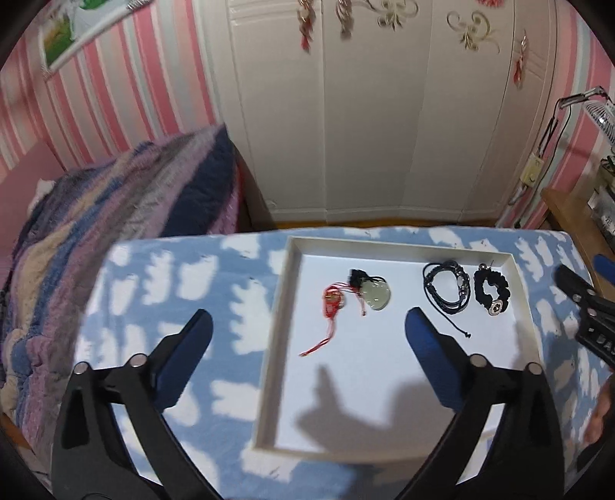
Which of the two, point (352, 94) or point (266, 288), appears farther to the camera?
point (352, 94)

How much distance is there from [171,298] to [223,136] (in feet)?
2.82

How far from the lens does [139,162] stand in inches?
36.44

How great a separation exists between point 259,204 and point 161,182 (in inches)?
20.27

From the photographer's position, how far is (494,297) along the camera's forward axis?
0.26 m

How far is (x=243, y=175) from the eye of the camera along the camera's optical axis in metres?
1.04

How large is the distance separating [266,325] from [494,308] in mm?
300

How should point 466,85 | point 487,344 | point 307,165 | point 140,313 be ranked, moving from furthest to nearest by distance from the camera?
point 307,165, point 466,85, point 140,313, point 487,344

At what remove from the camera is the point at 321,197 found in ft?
3.71

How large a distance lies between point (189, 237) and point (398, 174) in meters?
0.91

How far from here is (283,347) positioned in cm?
23.9

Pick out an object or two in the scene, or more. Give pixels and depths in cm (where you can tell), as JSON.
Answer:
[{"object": "black leather cord bracelet", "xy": [446, 287]}, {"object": "metal clasp", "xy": [496, 307], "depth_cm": 23.8}, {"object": "pale green jade pendant", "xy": [376, 295], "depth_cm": 26.6}, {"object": "shallow white tray", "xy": [286, 277], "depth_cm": 27.4}, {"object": "red cord charm", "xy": [333, 302]}]

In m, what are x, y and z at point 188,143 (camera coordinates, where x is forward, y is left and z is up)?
(1.029, 0.613, 0.529)

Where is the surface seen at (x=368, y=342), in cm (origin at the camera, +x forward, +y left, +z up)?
(24.1, -6.7, -10.6)

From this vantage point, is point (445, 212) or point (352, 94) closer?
point (352, 94)

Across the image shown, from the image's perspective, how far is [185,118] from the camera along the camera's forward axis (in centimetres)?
124.8

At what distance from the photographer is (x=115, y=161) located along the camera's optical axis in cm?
104.4

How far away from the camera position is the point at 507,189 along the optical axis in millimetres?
923
